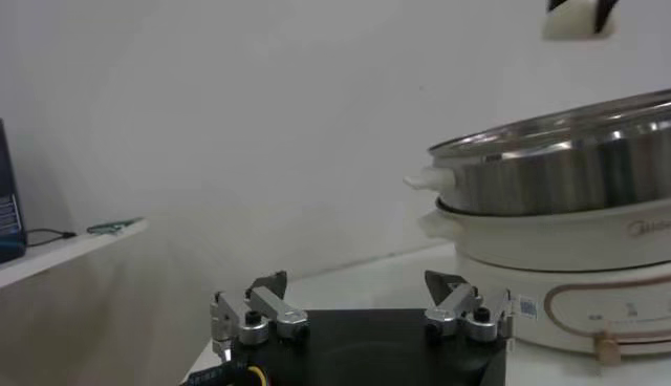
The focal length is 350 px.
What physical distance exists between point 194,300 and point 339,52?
62.0 centimetres

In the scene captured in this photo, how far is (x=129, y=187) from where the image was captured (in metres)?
0.746

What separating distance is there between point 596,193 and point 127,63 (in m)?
0.819

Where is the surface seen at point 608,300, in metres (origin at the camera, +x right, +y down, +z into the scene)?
(0.239, 0.089, 0.299)

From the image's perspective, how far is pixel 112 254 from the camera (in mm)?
772

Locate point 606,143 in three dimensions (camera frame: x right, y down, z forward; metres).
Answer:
(0.220, -0.045, 0.278)

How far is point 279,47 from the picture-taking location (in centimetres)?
68.9

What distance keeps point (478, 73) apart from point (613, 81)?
0.262 meters

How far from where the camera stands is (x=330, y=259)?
75.0 centimetres

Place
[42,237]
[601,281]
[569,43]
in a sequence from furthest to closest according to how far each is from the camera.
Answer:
[42,237]
[569,43]
[601,281]

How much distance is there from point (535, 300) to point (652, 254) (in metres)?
0.100

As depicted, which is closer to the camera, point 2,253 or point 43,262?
point 43,262

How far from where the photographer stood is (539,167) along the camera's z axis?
30.5 cm

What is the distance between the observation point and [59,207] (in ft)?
2.492

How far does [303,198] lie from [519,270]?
1.533 feet

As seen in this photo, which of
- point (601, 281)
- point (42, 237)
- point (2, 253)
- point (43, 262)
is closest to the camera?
point (601, 281)

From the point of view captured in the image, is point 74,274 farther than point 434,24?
Yes

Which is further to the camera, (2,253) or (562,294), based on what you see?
(2,253)

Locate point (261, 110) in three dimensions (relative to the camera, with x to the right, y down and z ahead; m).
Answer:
(-0.152, -0.180, 0.709)

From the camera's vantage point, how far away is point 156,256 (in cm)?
76.8

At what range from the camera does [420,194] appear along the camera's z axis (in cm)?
72.1

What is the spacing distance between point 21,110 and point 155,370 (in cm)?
64.7

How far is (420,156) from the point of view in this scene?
2.327 ft
